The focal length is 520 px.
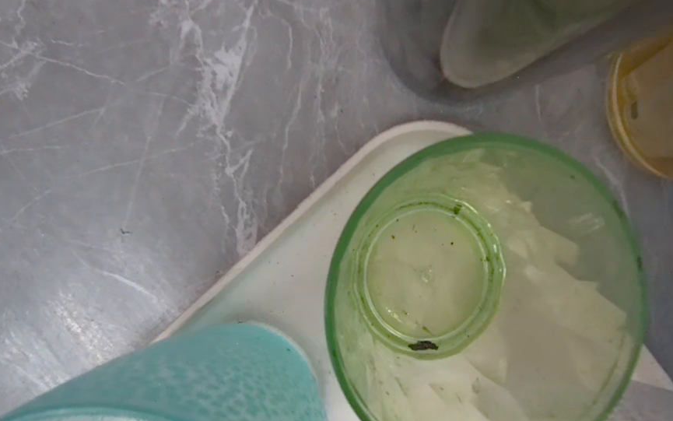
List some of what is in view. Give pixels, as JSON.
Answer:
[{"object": "short green glass", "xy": [483, 306]}]

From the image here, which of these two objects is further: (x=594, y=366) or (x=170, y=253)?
(x=170, y=253)

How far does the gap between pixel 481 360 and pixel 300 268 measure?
71 mm

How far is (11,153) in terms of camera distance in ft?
0.642

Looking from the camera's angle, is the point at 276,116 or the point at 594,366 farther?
the point at 276,116

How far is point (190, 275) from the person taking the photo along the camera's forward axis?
0.195m

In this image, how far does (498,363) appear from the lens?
162mm

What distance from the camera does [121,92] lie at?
19.7cm

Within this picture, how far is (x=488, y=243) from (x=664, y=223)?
72 mm

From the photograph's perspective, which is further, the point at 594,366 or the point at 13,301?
the point at 13,301

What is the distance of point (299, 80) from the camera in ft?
0.648

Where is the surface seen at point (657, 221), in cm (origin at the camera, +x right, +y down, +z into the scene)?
(12.3, 0.5, 19.8)

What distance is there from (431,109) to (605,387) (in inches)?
4.42

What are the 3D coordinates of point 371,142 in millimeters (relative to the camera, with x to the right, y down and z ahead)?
(12, -22, 187)

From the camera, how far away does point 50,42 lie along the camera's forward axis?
19.7 centimetres

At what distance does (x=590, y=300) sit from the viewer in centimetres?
13.0

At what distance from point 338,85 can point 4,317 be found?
146mm

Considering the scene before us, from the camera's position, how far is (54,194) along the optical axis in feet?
0.642
